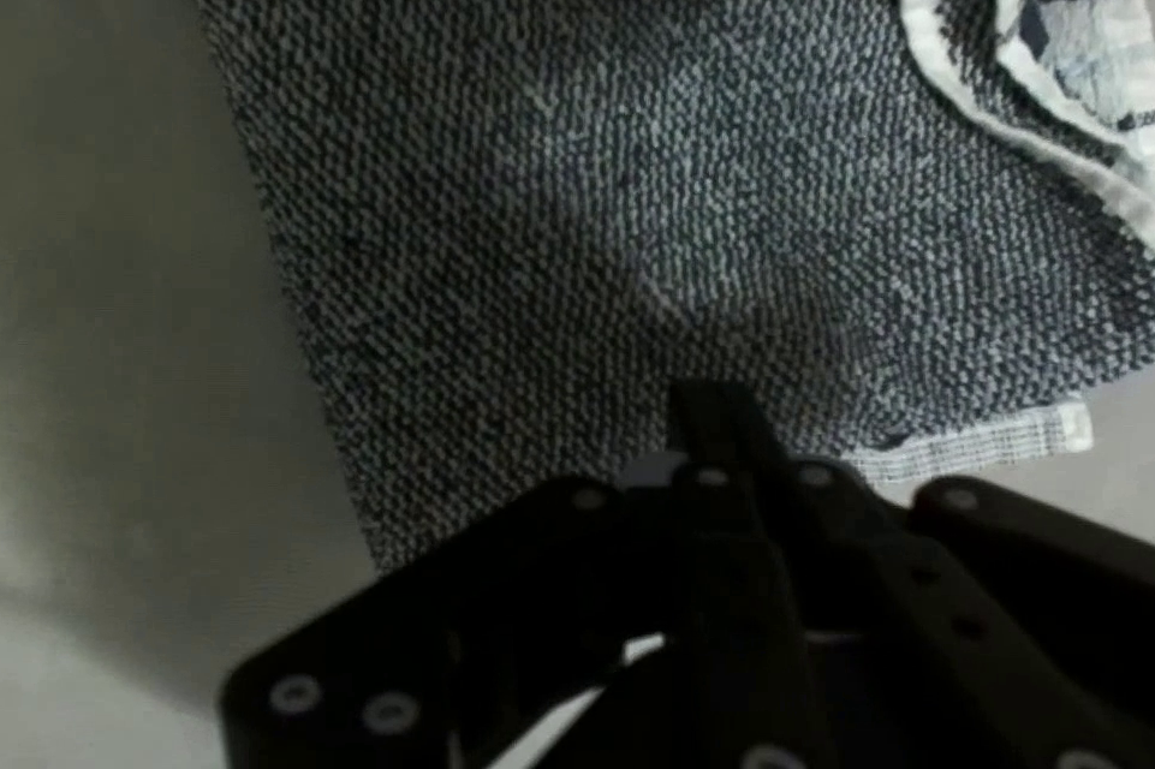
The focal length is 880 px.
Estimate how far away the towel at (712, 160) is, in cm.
21.1
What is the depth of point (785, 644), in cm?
8.6
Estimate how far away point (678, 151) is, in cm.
20.9
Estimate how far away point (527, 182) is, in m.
0.20
